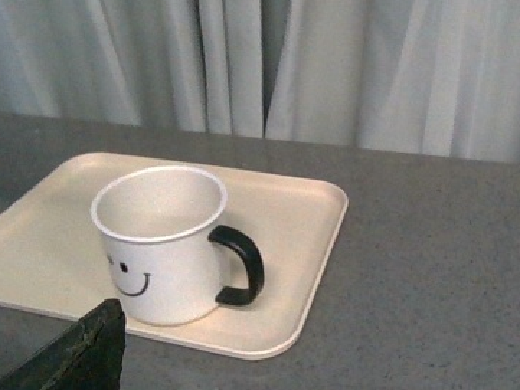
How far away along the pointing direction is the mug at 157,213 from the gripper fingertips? Approximately 319 mm.
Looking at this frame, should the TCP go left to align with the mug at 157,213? Yes
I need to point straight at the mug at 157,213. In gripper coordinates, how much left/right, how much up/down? Left by 138 mm / down by 180 mm.
